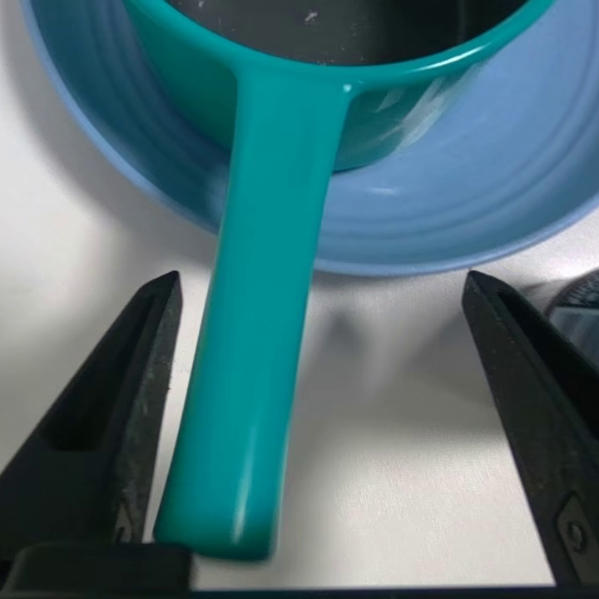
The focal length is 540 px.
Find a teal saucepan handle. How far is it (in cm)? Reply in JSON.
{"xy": [220, 508], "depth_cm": 8.1}
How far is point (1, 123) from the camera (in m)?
0.17
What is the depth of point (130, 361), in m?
0.10
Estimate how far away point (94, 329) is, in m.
0.16
